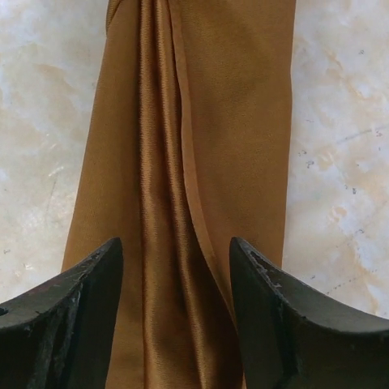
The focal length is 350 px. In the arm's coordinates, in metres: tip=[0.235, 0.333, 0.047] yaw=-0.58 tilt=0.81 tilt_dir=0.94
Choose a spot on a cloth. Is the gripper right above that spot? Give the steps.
Cloth: at (199, 121)
Where the gripper would land: (174, 241)
Offset right in the picture ≈ 0.011 m
Offset up in the picture ≈ 0.054 m
Picture right, in the arm's axes = (cos(yaw), sin(yaw)) = (cos(-0.58), sin(-0.58)) = (0.836, -0.548)
Picture up, in the arm's axes = (-sin(yaw), cos(yaw)) = (0.548, 0.836)
Move = offset right · picture right + offset up · picture up = 0.011 · (0.836, -0.548) + 0.054 · (0.548, 0.836) = (0.039, 0.039) m
Target = tip + move = (0.235, 0.333) + (0.039, 0.039) = (0.274, 0.372) m
Length of the move = √(0.039² + 0.039²) = 0.055 m
Lined up (within 0.02 m)? 0.055 ≥ 0.02, so no
